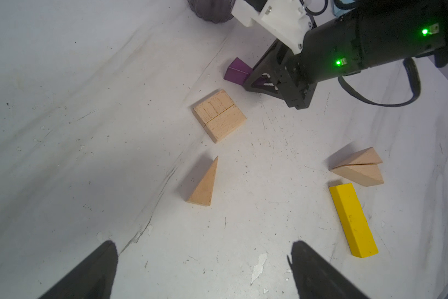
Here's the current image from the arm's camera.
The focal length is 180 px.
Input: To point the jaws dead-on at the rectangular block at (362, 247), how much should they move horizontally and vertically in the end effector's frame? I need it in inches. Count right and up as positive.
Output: (8.2, -5.2)
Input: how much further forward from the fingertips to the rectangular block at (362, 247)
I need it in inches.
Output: 3.9
